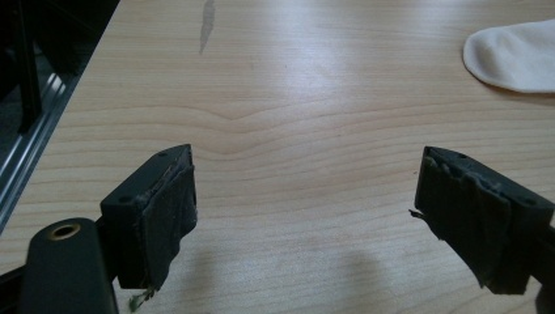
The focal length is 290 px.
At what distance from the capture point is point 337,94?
0.179 metres

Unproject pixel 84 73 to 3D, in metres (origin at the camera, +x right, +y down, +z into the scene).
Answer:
(-0.120, -0.052, 0.175)

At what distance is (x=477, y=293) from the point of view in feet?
0.361

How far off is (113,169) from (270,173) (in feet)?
0.244

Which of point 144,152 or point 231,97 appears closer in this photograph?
point 144,152

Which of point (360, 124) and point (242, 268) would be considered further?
point (360, 124)

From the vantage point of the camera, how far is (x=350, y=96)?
180 millimetres

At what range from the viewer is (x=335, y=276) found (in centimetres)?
11.1

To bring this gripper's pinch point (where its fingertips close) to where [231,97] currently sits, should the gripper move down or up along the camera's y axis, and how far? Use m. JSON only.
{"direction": "up", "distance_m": 0.043}

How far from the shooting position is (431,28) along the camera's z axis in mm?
246

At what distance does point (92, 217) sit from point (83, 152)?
39 millimetres

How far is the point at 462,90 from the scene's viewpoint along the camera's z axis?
7.59 inches

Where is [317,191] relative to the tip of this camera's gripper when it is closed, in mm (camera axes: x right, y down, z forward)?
(9, 9, 21)

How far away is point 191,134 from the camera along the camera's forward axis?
0.151 meters

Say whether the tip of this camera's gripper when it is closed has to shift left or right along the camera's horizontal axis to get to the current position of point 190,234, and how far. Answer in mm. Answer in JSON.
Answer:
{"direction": "left", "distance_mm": 45}

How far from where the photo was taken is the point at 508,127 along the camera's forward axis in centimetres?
17.3

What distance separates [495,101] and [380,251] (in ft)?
0.478

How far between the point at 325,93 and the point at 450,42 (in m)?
0.137

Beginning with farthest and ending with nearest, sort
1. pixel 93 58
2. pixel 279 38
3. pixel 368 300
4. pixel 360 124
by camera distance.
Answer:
pixel 279 38 > pixel 93 58 > pixel 360 124 > pixel 368 300

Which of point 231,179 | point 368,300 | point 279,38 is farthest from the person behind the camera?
point 279,38

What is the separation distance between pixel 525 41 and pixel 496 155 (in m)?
0.131

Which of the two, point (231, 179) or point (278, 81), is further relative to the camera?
point (278, 81)

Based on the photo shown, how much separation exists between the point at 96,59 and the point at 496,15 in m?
0.352

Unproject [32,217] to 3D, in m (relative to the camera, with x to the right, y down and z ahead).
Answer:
(-0.101, 0.025, 0.116)

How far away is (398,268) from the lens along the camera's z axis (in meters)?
0.114

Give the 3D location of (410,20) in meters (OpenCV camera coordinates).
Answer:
(0.119, -0.123, 0.253)

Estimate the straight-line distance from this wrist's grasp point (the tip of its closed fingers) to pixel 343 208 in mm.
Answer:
30
